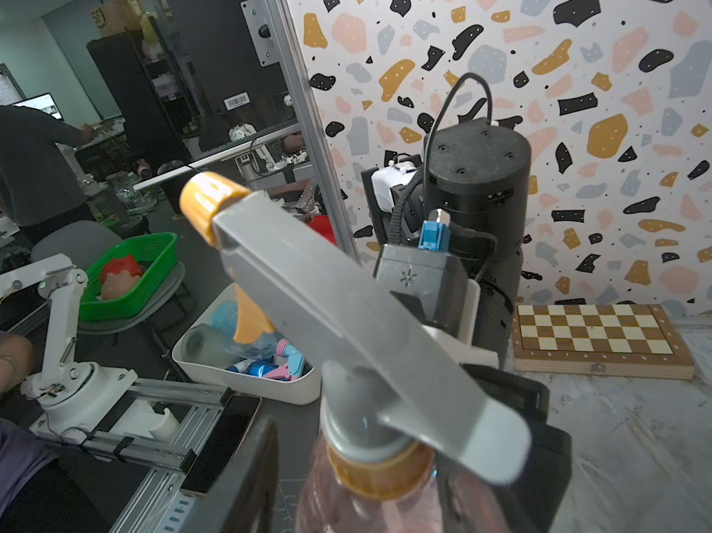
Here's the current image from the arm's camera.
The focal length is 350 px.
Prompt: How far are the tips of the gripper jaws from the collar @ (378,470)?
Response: around 0.5 inches

